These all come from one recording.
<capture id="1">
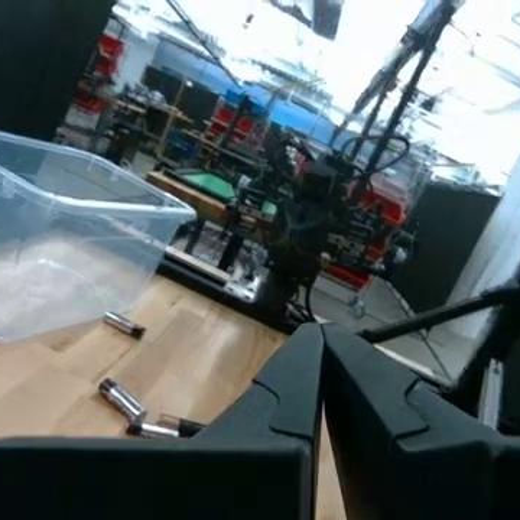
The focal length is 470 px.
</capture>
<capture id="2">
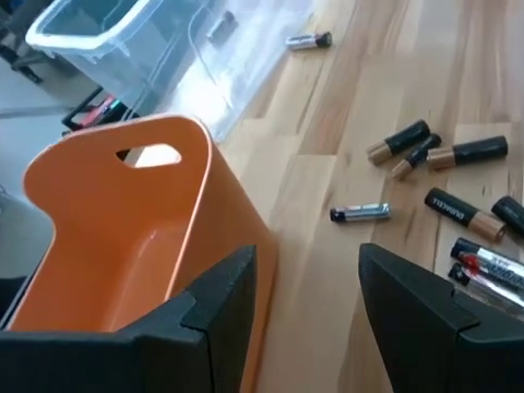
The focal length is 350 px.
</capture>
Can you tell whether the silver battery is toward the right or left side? right
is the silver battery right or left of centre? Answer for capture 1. left
